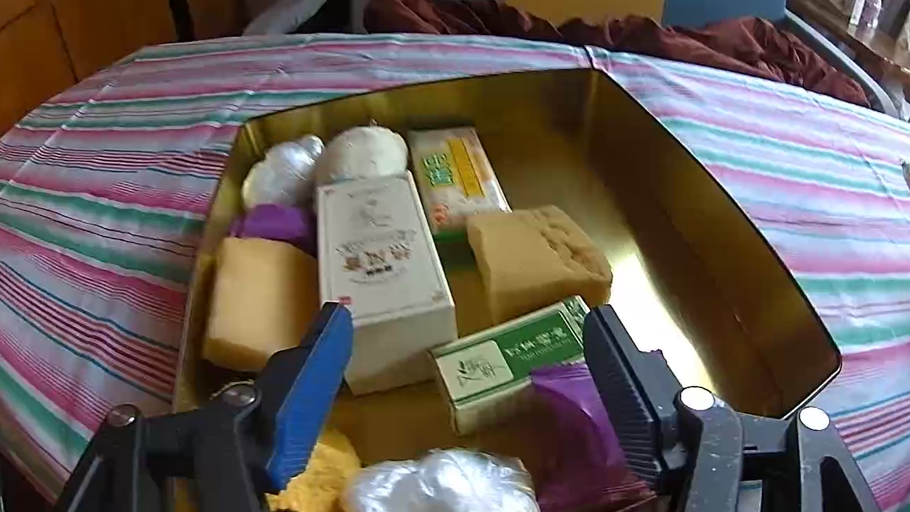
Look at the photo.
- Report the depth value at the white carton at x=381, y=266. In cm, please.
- 17.3cm
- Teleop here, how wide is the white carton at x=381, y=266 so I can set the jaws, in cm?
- 5.0cm
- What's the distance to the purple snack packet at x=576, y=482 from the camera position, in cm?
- 14.2cm
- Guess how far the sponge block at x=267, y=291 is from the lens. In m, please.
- 0.171m
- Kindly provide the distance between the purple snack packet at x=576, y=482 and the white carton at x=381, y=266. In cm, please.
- 12.2cm
